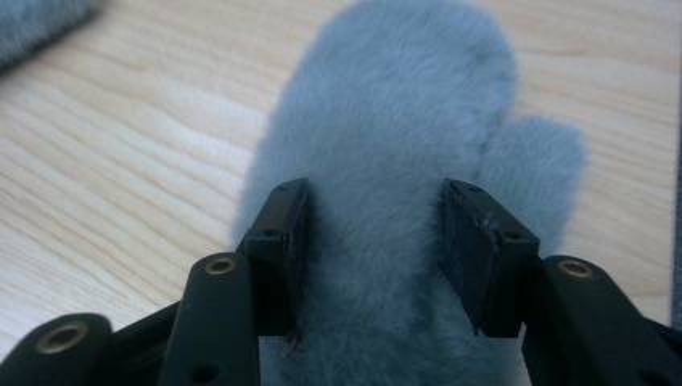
camera to pixel 460,365 distance pls
a. 13.0 centimeters
b. 18.8 centimeters
c. 8.9 centimeters
Answer:
c
Say the depth of pixel 369,365.
a. 8.9 centimeters
b. 6.2 centimeters
Answer:
a
What's the z-distance of pixel 375,73 from the camera?
a. 10.2 centimeters
b. 21.6 centimeters
c. 14.9 centimeters
d. 31.3 centimeters
Answer:
c
Pixel 106,158 is further than pixel 356,266 by how much?
a. 4.2 centimeters
b. 6.0 centimeters
Answer:
a
Is the separation between pixel 333,333 and the camera under 20 centimeters?
a. No
b. Yes
Answer:
b
What's the depth to pixel 121,177?
a. 13.7 centimeters
b. 24.2 centimeters
Answer:
a
Pixel 121,177 from pixel 106,158, distance, in cm?
Answer:
1.2 centimeters
